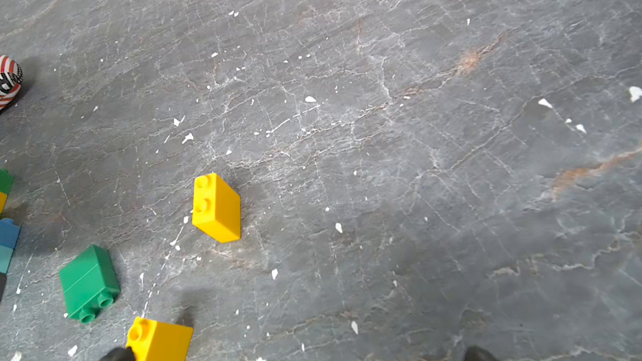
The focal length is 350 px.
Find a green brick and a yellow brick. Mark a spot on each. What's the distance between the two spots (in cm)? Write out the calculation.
Green brick: at (88, 277), depth ≈ 25.1 cm
Yellow brick: at (215, 200), depth ≈ 22.2 cm
Gap in the image plane ≈ 11.3 cm
Depth gap = 25.1 − 22.2 = 2.9 cm
Straight-line distance = √(gap in the image plane² + depth gap²) = √(11.3² + 2.9²) = 11.7 cm
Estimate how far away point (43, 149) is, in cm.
35.5
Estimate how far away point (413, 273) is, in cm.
20.5
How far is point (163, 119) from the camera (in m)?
0.325
